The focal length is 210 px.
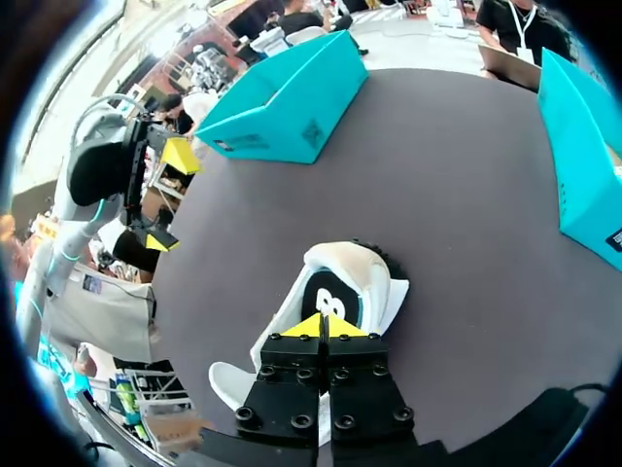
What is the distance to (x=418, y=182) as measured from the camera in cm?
24.6

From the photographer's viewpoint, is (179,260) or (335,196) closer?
(335,196)

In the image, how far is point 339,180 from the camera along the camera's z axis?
0.307 m

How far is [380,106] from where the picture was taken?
0.321m

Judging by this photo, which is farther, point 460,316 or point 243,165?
point 243,165

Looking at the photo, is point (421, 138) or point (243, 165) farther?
point (243, 165)

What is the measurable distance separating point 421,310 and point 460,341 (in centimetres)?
6.0

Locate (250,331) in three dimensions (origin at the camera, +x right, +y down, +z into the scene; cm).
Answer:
(-12.4, 15.2, 29.8)

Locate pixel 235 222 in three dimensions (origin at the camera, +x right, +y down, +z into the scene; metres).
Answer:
(-0.190, -0.036, 0.404)

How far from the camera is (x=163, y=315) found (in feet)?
1.583

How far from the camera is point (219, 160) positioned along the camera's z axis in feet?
1.883

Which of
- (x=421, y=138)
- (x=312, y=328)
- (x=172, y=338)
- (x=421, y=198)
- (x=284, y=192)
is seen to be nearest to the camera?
(x=312, y=328)

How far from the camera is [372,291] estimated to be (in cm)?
13.6

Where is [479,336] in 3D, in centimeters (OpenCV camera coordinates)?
(16.8, 10.5, 15.6)

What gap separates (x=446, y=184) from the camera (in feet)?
0.742

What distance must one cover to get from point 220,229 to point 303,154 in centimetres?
25.8

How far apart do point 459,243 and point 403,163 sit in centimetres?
13.7

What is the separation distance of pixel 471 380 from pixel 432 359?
6.0 centimetres

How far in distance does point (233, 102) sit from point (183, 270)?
51.6cm

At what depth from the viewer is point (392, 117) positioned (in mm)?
300

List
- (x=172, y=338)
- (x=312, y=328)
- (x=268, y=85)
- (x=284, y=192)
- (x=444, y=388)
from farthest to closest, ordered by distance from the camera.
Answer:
(x=268, y=85) > (x=172, y=338) > (x=284, y=192) > (x=444, y=388) > (x=312, y=328)

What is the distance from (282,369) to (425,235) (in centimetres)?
21.3

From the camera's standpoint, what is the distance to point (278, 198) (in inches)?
14.15
